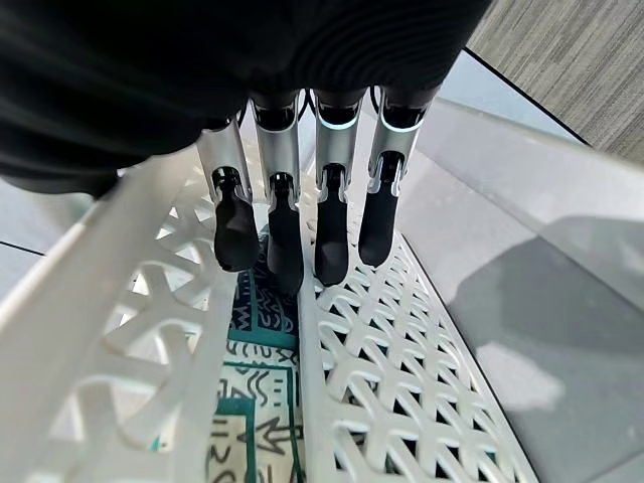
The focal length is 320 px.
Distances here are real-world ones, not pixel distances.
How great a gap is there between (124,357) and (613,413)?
15.4 centimetres

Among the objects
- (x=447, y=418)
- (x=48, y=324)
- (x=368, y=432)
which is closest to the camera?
(x=48, y=324)

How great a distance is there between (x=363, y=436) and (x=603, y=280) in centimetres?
11.0

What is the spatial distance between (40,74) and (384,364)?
0.120 m

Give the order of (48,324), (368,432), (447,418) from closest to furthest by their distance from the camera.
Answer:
(48,324) < (368,432) < (447,418)

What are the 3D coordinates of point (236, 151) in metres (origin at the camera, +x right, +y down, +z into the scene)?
(-0.021, -0.032, 0.098)

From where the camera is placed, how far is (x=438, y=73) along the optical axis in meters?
0.061

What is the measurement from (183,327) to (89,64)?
54 mm

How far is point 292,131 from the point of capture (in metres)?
0.104

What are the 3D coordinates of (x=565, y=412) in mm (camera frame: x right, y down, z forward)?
(102, 61, 123)

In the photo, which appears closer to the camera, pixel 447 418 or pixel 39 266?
pixel 39 266

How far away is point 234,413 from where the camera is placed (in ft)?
0.242

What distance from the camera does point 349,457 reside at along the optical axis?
7.5cm

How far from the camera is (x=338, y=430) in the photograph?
7.9cm

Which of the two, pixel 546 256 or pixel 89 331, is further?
pixel 546 256

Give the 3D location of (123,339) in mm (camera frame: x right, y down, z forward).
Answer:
(-37, 17, 65)

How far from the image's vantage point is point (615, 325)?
113mm

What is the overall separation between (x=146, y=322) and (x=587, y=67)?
1.305 m

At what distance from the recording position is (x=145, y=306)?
0.073 metres

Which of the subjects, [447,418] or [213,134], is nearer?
[213,134]

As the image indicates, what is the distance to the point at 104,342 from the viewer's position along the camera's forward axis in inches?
2.45

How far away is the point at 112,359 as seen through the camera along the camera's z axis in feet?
0.200
